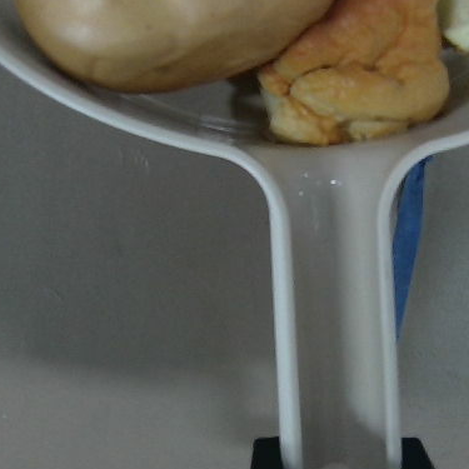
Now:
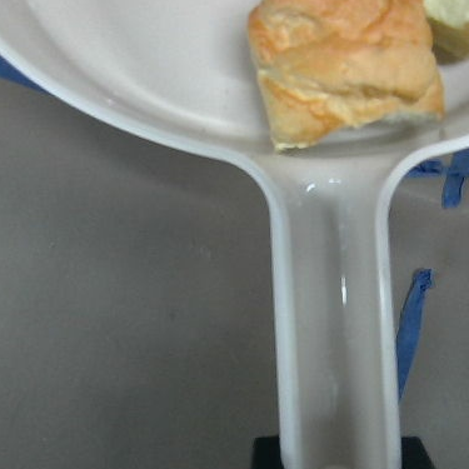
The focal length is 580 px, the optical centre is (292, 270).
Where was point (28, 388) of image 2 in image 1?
out of view
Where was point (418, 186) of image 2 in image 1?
hidden
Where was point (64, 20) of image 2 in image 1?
out of view
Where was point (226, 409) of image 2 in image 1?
[211, 342]
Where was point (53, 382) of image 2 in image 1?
out of view
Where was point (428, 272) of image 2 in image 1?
hidden
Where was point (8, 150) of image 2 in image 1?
out of view
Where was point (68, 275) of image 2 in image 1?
out of view
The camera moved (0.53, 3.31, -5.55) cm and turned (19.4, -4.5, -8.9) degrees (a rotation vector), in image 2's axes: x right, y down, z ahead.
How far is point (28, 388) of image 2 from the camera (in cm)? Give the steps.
In image 1: out of view, so can't triangulate
Depth ~ 25.2 cm
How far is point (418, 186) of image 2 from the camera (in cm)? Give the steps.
In image 1: hidden, so can't triangulate
Depth ~ 27.3 cm
